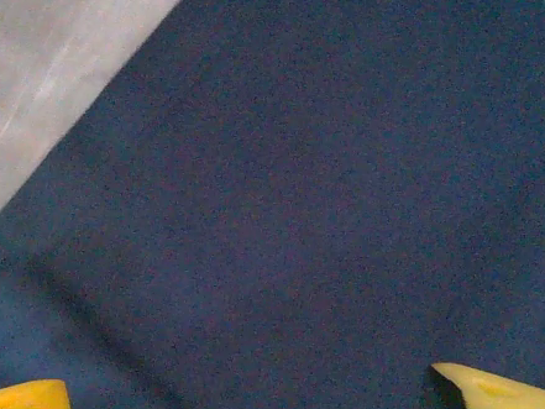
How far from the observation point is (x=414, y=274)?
0.706ft

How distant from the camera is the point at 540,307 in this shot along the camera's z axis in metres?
0.228

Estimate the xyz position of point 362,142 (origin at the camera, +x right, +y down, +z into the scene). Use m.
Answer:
(0.036, -0.025, 0.202)

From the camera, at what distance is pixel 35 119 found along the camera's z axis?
0.178m

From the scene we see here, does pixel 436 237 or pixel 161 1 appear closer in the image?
pixel 161 1

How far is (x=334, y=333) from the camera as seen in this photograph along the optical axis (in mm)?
213

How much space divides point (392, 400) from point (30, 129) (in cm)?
19.3

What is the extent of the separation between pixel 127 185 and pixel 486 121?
15.0 centimetres

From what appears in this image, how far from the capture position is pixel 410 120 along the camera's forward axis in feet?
0.669

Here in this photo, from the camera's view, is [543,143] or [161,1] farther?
[543,143]

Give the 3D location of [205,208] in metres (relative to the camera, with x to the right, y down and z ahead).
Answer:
(-0.027, 0.002, 0.195)

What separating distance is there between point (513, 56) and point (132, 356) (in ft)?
0.660

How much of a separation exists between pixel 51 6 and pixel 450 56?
0.156 metres

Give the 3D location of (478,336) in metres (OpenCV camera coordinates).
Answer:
(0.093, 0.060, 0.225)

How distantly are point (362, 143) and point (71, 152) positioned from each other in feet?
0.380

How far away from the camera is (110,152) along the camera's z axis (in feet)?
0.607

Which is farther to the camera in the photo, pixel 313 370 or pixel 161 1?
pixel 313 370

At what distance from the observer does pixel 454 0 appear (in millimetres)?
199

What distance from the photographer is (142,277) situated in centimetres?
19.5

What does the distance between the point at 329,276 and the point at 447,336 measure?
6.4 centimetres

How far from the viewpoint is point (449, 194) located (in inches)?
8.35
